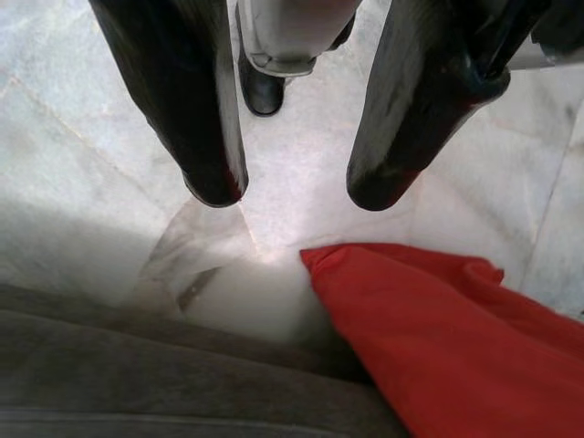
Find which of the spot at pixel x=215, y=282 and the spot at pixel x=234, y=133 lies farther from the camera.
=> The spot at pixel x=215, y=282
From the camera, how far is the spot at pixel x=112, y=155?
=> 587 millimeters
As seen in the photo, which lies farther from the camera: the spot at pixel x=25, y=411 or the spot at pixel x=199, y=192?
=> The spot at pixel x=25, y=411
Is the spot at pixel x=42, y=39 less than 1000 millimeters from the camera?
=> Yep
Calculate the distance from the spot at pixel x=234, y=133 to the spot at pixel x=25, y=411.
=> 286 millimeters
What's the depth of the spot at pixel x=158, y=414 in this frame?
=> 275 millimeters
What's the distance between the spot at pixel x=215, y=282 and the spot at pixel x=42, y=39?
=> 471 millimeters
